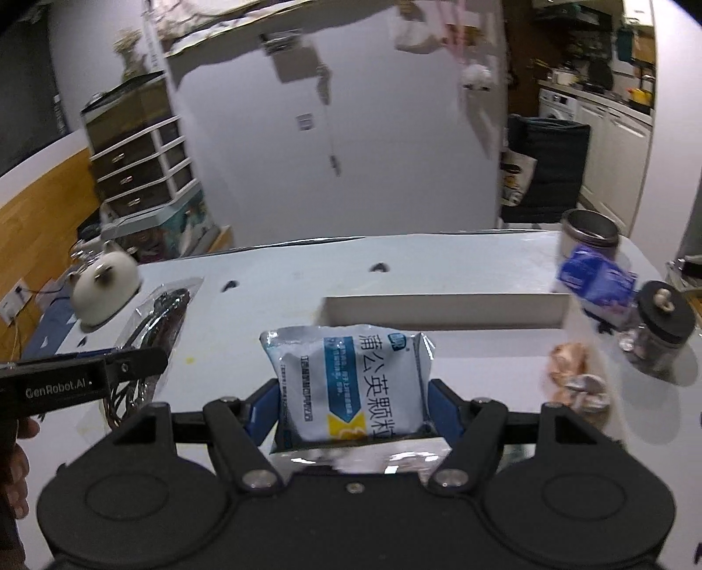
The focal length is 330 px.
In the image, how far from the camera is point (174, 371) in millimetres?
413

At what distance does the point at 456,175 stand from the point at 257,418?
1.171 metres

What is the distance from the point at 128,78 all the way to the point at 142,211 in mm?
522

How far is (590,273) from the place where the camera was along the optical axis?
367 millimetres

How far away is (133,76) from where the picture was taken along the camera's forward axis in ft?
2.403

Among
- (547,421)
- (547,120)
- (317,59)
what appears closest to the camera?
(547,421)

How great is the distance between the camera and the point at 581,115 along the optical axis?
169.9 cm

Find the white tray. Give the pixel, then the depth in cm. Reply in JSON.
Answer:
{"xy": [442, 311], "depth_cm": 39.4}

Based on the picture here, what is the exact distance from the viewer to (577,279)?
1.237 ft

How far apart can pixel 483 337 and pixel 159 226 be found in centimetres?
104.3

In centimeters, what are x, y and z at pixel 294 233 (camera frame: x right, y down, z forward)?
(-25.7, -28.9, 129.4)

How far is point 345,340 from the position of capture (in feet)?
0.461

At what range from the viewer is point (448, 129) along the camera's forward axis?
0.967 metres

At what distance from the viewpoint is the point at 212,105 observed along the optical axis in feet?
3.085

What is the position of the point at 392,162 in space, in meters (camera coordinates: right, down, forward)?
(0.121, -0.502, 1.075)

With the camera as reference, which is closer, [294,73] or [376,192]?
[294,73]

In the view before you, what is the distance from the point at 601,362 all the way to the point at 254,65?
120.5 cm

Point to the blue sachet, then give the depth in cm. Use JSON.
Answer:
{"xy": [351, 385], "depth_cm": 13.3}

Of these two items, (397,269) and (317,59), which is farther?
(317,59)
